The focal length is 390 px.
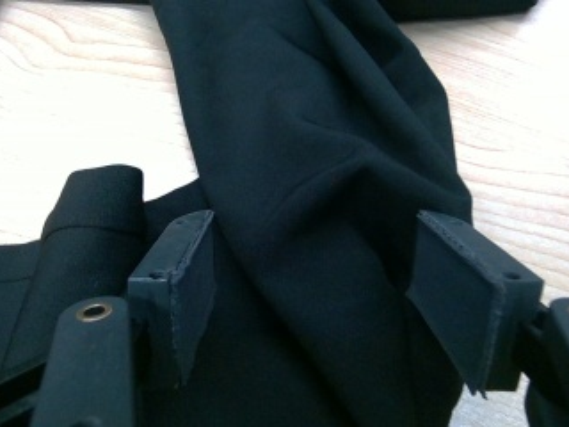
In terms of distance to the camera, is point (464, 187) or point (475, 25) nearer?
point (464, 187)

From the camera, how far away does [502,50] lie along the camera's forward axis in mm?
201

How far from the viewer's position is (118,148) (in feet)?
0.550

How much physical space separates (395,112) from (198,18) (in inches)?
4.46

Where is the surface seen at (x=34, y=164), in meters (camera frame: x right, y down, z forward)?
(-0.107, -0.021, 0.163)

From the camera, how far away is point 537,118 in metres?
0.175

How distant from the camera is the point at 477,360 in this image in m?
0.073

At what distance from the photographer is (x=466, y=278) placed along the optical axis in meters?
0.077

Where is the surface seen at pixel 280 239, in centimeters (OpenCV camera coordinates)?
(-0.1, 0.8, 11.9)

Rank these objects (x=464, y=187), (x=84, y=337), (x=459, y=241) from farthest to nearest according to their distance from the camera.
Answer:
(x=464, y=187) > (x=459, y=241) > (x=84, y=337)

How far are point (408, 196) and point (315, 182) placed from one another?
2.8 centimetres

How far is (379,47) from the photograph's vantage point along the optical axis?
172mm

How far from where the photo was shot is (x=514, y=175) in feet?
0.521

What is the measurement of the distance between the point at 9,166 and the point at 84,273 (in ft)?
0.336

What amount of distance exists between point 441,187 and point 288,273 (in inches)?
2.11

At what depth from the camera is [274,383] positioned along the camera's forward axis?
97 mm

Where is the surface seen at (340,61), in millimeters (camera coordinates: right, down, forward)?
(23, -63, 161)

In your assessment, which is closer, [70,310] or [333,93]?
[70,310]

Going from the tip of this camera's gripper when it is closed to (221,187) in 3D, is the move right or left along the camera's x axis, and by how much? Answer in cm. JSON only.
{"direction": "left", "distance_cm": 3.0}

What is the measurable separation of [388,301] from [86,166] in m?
0.133

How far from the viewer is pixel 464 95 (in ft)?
0.603

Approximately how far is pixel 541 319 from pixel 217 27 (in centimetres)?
17.6

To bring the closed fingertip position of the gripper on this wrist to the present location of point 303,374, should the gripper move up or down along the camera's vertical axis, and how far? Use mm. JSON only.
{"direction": "down", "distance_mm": 34}

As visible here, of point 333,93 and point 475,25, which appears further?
point 475,25

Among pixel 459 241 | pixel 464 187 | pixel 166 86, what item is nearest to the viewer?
pixel 459 241

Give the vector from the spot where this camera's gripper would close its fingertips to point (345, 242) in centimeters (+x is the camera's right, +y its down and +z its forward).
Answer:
(1.2, 0.3, 1.0)

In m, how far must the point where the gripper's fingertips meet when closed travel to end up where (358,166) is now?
0.026
